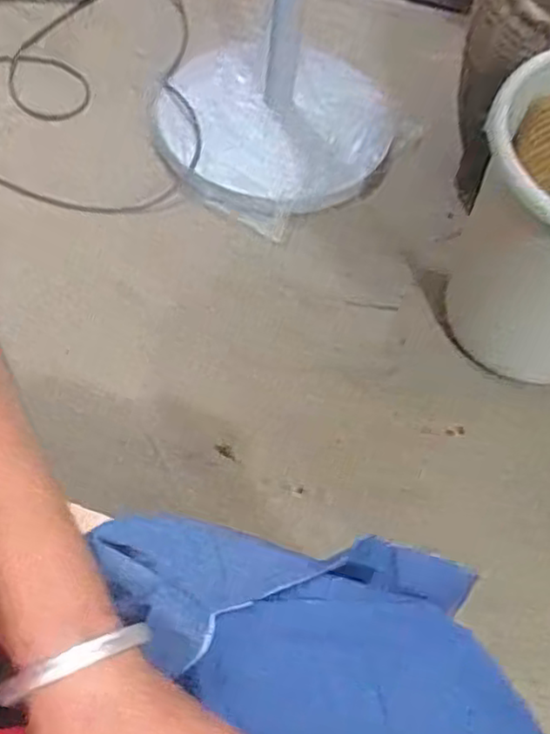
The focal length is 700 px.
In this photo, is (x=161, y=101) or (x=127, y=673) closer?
(x=127, y=673)

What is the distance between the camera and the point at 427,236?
126.5 centimetres

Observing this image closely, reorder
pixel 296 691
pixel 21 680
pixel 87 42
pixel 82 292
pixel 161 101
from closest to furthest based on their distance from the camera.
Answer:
pixel 21 680 → pixel 296 691 → pixel 82 292 → pixel 161 101 → pixel 87 42

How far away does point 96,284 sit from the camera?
1.149 meters

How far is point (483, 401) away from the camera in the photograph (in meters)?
1.080

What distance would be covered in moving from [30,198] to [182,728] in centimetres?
115.3

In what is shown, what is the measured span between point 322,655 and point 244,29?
1377 mm

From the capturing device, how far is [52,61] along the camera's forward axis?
141.4 centimetres

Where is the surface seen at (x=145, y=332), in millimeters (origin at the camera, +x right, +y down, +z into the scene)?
(-204, -42, 1094)

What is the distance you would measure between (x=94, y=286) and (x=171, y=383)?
0.220 metres

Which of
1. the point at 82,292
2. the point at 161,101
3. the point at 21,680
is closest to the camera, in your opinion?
the point at 21,680

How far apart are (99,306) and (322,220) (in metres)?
0.407

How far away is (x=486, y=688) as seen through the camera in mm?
378

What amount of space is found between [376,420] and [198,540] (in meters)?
0.690

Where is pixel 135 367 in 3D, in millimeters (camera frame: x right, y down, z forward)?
(-216, 11, 1061)

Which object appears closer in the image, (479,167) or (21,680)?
(21,680)

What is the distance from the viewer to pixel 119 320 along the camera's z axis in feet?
3.634

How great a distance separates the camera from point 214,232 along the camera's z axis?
124.6cm

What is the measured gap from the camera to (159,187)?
1.258m

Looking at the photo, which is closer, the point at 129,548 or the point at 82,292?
the point at 129,548

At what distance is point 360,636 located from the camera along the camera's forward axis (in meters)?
0.377

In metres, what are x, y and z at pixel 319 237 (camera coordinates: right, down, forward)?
(0.067, -0.199, 1.270)

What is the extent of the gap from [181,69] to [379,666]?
4.389ft
